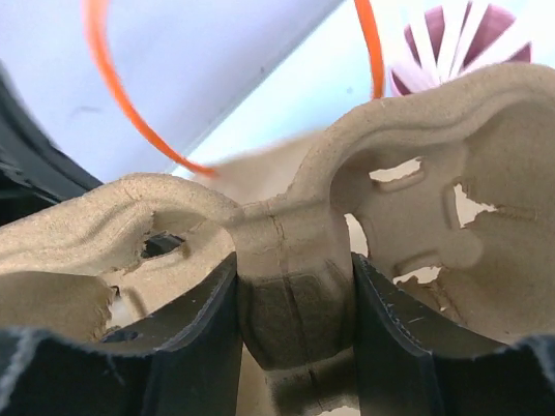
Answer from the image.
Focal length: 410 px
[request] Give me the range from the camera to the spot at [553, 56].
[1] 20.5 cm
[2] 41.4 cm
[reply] [2] 41.4 cm
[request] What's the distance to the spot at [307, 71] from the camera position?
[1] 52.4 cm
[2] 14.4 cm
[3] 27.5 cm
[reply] [1] 52.4 cm
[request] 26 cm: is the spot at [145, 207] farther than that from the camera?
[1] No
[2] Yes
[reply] [1] No
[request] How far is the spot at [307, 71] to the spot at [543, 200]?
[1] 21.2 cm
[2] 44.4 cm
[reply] [2] 44.4 cm
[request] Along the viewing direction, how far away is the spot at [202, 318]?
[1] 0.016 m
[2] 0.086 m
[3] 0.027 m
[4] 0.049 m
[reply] [2] 0.086 m
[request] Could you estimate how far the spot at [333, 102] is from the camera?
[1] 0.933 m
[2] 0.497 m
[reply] [2] 0.497 m
